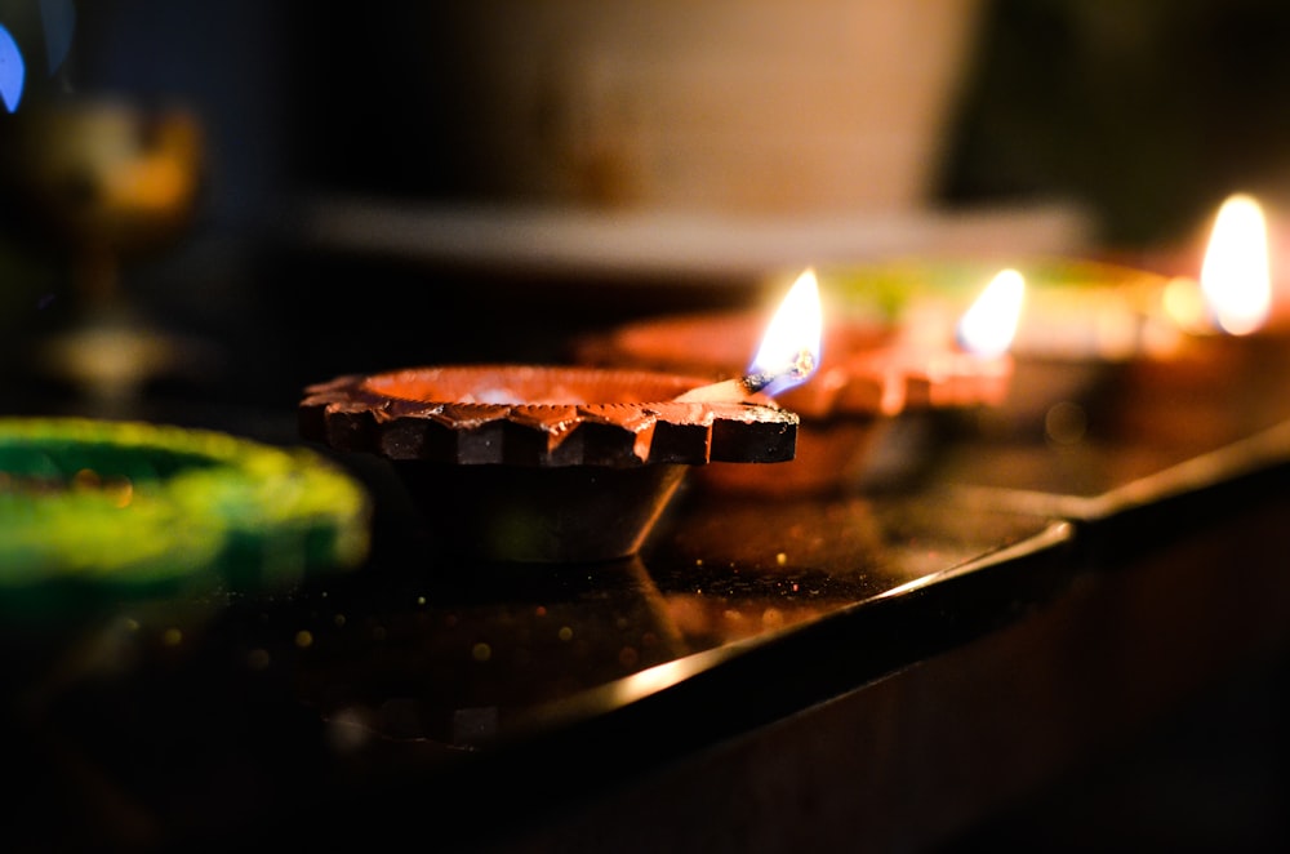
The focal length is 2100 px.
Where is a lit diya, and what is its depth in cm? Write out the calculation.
Location: (551, 446)
Opposite edges: (303, 435), (795, 439)
Apparent span = √((795 - 303)² + (439 - 435)²) = 492 px
True span ≈ 7.1 cm
Depth = focal length × true span / apparent span = 2100 × 7.1 / 492 = 30.3 cm
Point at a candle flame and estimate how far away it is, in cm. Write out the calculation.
Location: (1237, 267)
Opposite edges: (1237, 334), (1239, 194)
Apparent span = √((1239 - 1237)² + (334 - 194)²) = 140 px
True span ≈ 3.3 cm
Depth = focal length × true span / apparent span = 2100 × 3.3 / 140 = 49.5 cm
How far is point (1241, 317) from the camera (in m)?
0.495
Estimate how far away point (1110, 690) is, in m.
0.415
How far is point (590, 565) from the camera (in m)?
0.317
